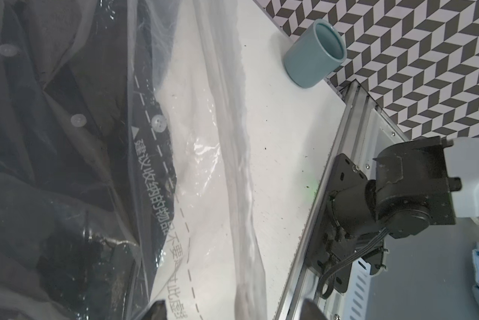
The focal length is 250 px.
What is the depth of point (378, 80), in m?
0.534
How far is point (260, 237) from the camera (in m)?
0.304
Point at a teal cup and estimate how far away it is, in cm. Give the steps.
Position in the image: (313, 56)
Endpoints: (297, 39), (332, 71)
Size in the image = sqrt((332 - 297)^2 + (71 - 39)^2) = 47 px
True size ≈ 7.3 cm
Distance = focal length * true size / size in the image = 250 * 7.3 / 47 = 38.8 cm
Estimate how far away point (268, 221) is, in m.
0.318
